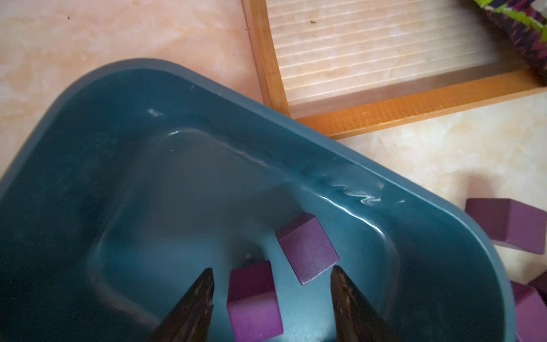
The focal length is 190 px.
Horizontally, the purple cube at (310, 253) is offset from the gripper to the right.
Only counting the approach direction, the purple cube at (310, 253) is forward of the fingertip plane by 0.02 meters.
